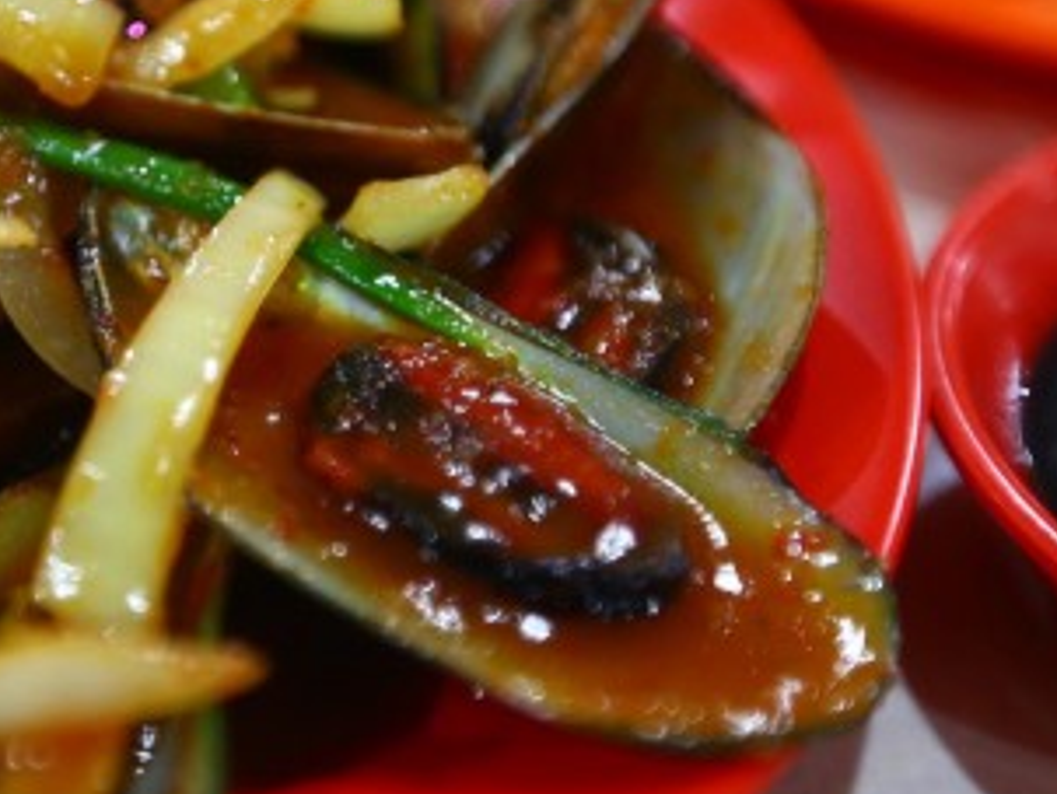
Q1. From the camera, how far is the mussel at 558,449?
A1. 209 millimetres, roughly.

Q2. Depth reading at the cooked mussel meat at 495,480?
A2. About 205 millimetres from the camera.

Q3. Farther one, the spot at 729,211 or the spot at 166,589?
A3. The farther one is the spot at 729,211.

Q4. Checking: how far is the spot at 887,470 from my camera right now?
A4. It's about 219 millimetres away.

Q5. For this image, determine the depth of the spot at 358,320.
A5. Close to 218 millimetres.

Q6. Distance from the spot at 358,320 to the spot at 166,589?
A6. Around 30 millimetres, point to point.

